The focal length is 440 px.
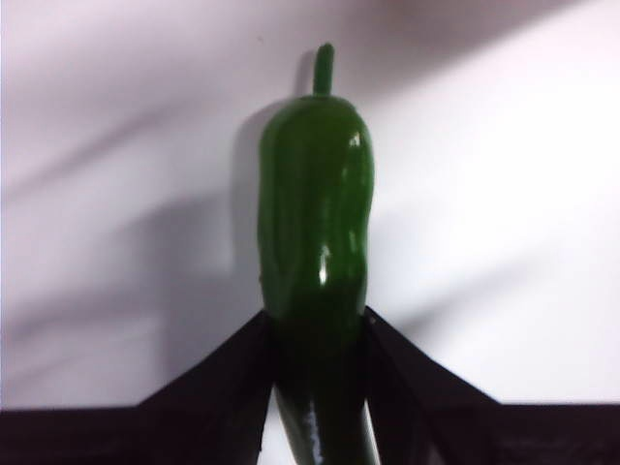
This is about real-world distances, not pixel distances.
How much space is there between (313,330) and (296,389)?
16mm

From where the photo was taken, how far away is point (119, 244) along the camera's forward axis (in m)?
0.152

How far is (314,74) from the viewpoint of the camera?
0.482ft

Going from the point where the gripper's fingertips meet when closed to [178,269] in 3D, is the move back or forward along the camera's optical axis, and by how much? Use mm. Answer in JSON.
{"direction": "forward", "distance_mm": 22}

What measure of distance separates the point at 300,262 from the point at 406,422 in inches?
1.78

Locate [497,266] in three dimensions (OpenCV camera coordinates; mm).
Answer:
(70, 13, 173)

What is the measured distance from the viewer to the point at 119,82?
147 mm

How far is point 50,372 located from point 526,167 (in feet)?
0.612

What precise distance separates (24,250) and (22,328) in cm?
2.7

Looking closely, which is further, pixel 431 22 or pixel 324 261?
pixel 431 22

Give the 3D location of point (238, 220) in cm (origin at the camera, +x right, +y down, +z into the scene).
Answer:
(-2.8, -0.4, 15.4)

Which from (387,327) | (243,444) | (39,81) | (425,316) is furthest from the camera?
(425,316)

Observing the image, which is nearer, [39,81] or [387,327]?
[387,327]

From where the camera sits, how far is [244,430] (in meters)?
0.091

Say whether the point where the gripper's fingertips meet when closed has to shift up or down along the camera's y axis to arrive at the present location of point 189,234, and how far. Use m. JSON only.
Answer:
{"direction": "up", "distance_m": 0.026}

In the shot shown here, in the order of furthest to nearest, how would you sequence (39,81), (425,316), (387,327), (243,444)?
(425,316) > (39,81) > (387,327) > (243,444)

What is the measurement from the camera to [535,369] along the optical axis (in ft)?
0.589

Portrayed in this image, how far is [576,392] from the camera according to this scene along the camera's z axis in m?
0.183

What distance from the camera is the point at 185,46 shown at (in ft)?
0.481

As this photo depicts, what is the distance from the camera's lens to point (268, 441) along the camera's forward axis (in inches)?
6.39

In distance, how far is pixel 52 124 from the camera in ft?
0.480

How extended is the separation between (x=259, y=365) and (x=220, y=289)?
0.061 m

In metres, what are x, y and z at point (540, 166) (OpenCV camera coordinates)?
(0.085, -0.025, 0.168)

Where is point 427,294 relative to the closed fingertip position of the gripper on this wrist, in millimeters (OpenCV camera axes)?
(43, -3, 37)

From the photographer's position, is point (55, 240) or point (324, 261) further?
point (55, 240)

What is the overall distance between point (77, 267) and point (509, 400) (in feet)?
0.558

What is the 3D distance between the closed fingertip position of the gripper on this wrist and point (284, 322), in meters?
0.022
